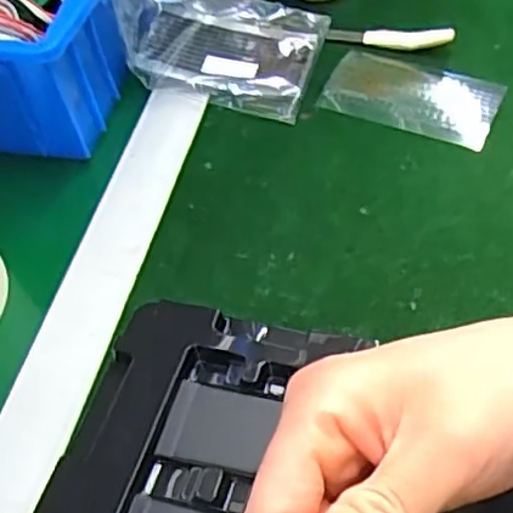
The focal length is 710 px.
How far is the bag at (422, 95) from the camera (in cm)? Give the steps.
Endpoints: (331, 74), (494, 120)
Real size ≈ 10.9 cm
Size in the image = √((494 - 331)² + (120 - 74)²) = 169 px
Distance = focal length · real size / size in the image = 710 · 10.9 / 169 = 45.8 cm
